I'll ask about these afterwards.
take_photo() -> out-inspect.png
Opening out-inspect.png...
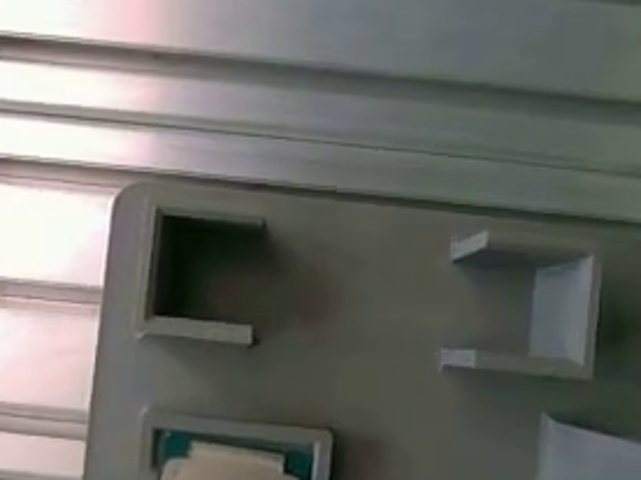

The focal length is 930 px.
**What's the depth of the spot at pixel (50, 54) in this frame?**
299 mm

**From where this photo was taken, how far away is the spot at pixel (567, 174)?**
310 mm

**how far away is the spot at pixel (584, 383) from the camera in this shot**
297 mm

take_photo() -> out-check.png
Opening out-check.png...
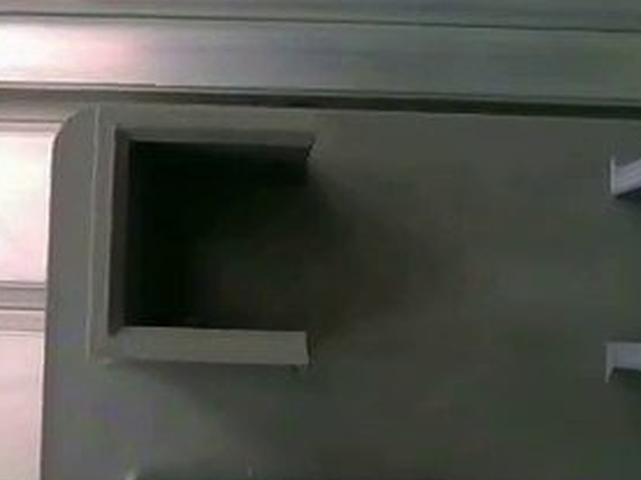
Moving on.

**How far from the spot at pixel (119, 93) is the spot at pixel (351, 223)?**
53 mm

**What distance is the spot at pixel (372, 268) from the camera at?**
179 mm

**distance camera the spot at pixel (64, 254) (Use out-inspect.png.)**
291 mm

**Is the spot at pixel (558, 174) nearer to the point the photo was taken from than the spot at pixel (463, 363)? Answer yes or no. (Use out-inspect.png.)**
no

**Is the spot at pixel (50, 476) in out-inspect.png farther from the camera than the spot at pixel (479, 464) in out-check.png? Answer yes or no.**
yes

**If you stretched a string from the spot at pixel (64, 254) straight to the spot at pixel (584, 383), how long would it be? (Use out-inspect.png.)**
170 mm

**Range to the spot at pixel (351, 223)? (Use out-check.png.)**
180 mm

